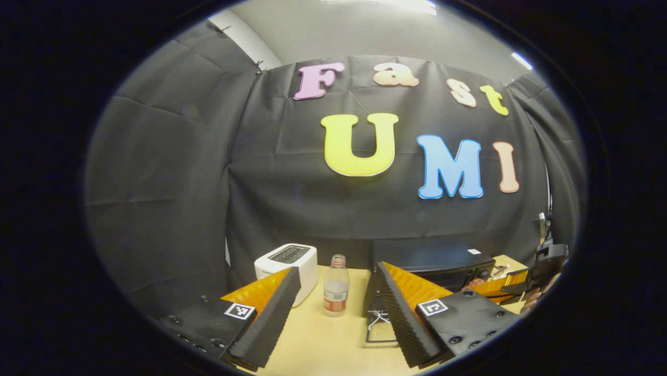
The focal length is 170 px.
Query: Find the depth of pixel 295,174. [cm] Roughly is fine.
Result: 74 cm
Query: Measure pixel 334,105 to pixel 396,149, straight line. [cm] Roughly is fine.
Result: 40 cm
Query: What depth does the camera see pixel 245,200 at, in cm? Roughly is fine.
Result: 77 cm
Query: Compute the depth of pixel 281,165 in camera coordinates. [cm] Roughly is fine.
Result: 76 cm
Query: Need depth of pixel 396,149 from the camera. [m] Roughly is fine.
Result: 0.69 m
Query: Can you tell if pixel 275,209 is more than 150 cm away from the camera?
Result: no
